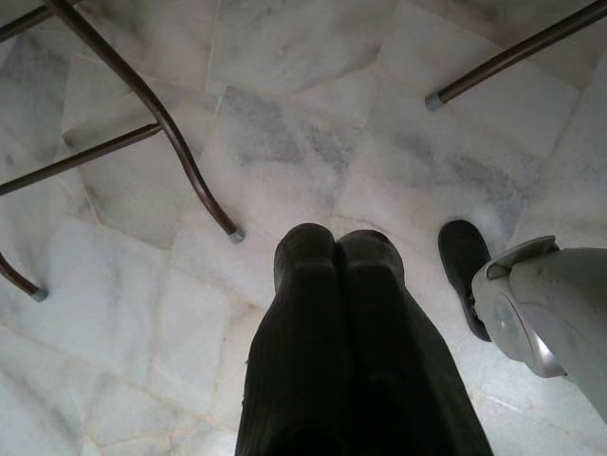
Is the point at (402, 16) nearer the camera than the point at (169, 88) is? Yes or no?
yes
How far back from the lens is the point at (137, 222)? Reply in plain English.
In camera coordinates, the point at (137, 222) has a depth of 75.8 cm.
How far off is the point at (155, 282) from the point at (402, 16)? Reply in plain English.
Going straight from the point at (402, 16) to the point at (155, 282) covers 64.5 cm.
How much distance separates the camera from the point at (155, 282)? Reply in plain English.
The estimated depth of the point at (155, 282) from the camera is 75.3 cm.
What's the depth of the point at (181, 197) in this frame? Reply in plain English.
The picture puts the point at (181, 197) at a depth of 73.3 cm.
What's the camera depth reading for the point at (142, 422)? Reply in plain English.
Seen from the camera, the point at (142, 422) lies at a depth of 77.3 cm.
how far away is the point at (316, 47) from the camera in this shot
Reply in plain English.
The camera sees the point at (316, 47) at a depth of 67.4 cm.
